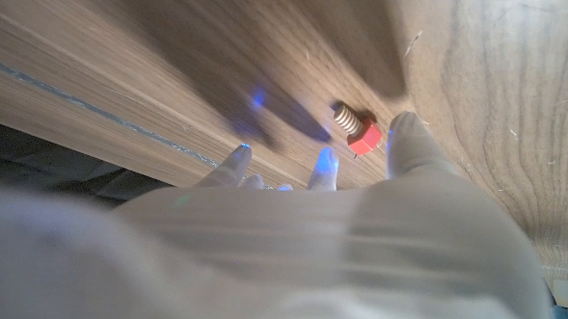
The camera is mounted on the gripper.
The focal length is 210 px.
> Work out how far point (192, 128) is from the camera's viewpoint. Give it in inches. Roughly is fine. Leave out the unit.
9
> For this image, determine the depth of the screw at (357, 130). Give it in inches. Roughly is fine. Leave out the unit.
6
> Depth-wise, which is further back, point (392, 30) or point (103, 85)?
point (103, 85)
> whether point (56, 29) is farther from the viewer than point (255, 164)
No.
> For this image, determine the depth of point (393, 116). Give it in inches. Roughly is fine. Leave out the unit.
6
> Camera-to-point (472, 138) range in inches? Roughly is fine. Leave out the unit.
6
